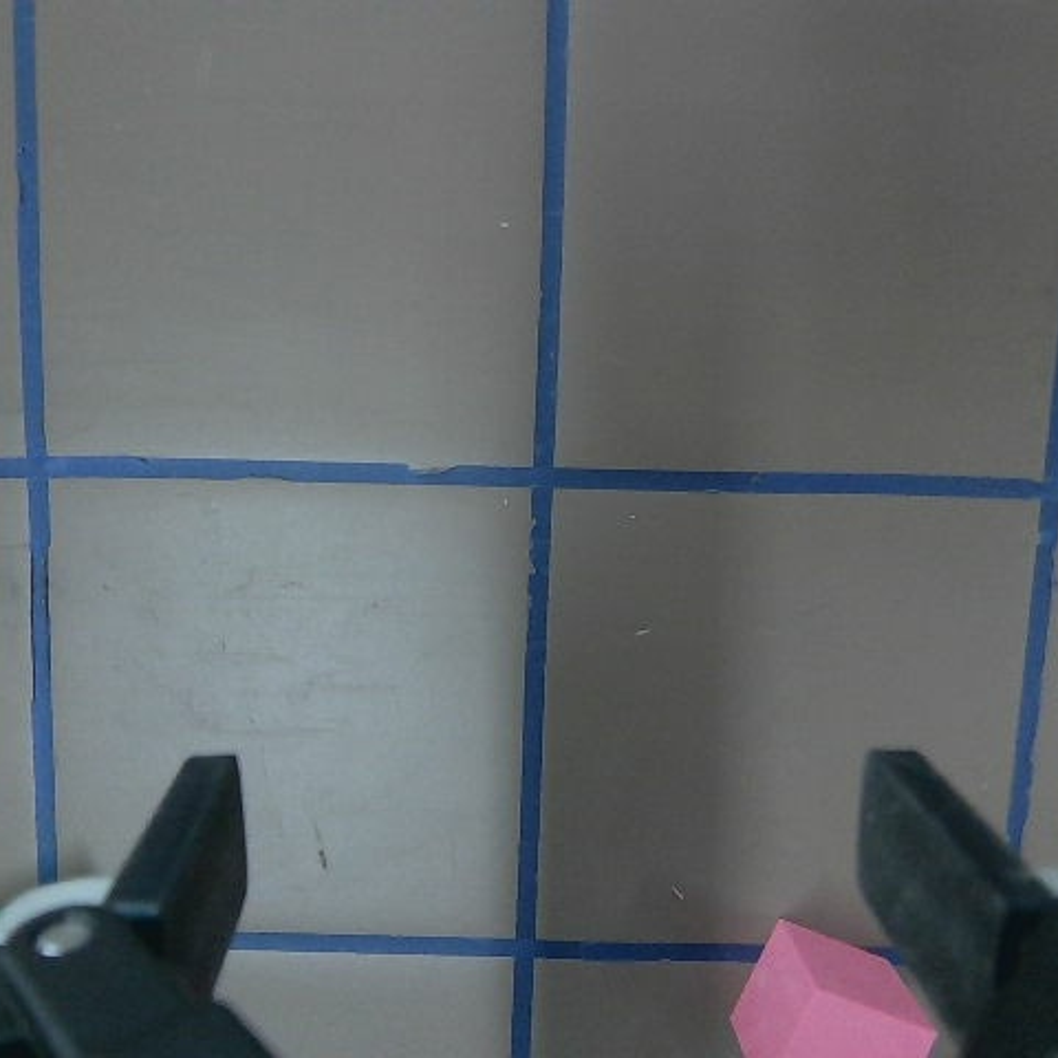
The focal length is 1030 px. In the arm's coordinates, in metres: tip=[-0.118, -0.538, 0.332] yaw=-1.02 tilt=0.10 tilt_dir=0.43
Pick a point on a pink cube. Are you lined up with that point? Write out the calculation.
Pink cube: at (823, 997)
Where the gripper would land: (510, 531)
Error right in the image ~ 0.132 m
Error up in the image ~ -0.200 m
Image right, in the arm's axes = (cos(yaw), sin(yaw)) = (cos(-1.02), sin(-1.02)) = (0.523, -0.852)
Image up, in the arm's axes = (-sin(yaw), cos(yaw)) = (0.852, 0.523)
Move = error right * image right + error up * image up = 0.132 * (0.523, -0.852) + (-0.200) * (0.852, 0.523) = (-0.101, -0.217) m
Goal = tip + move = (-0.118, -0.538) + (-0.101, -0.217) = (-0.219, -0.755) m
Distance to move = sqrt((-0.101)**2 + (-0.217)**2) = 0.239 m
Lined up (within 0.02 m)? 0.239 >= 0.02, so no
